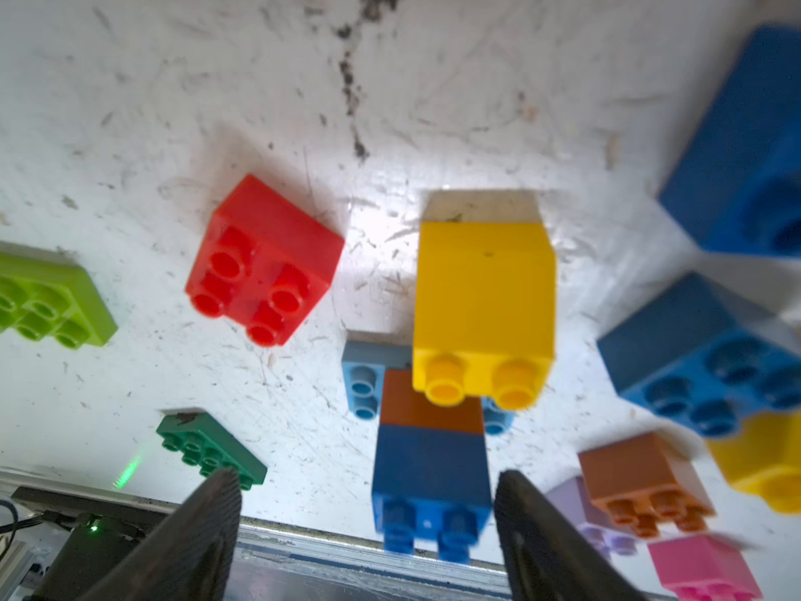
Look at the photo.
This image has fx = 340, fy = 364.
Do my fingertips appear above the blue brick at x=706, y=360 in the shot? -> no
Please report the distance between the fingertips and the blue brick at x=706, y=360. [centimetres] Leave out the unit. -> 8.9
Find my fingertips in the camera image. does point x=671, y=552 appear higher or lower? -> lower
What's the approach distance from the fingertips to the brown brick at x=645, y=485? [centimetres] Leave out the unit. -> 2.0
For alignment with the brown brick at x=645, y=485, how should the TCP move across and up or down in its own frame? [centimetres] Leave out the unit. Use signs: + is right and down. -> 10.2, 2.6
